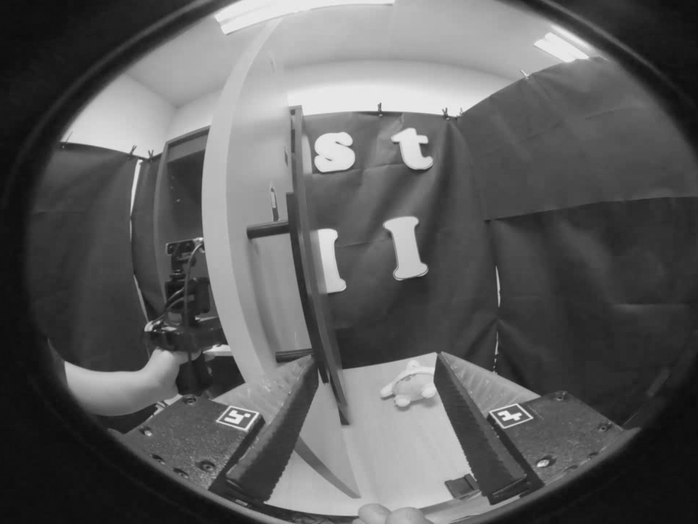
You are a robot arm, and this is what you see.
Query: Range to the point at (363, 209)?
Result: 82.5 cm
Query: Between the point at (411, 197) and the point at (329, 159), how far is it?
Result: 36.0 cm
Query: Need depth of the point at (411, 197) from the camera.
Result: 82.0 cm
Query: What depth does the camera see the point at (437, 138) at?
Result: 80.6 cm
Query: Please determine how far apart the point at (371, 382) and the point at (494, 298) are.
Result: 64.4 cm
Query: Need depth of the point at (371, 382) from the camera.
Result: 65.9 cm
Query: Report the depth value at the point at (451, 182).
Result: 81.9 cm
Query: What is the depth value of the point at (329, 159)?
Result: 81.4 cm
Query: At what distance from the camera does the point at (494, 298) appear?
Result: 84.3 cm
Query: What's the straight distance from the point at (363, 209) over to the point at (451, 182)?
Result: 38.9 cm
